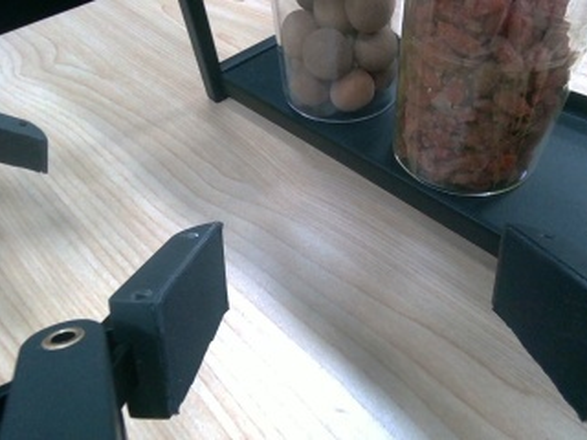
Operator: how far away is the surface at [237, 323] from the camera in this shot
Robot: ~173 mm.
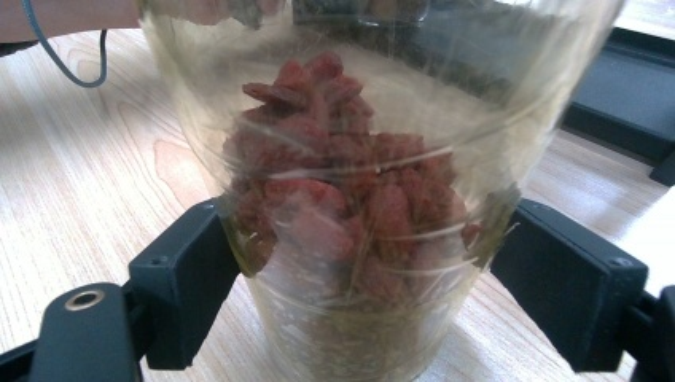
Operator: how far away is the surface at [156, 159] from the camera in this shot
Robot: ~206 mm.
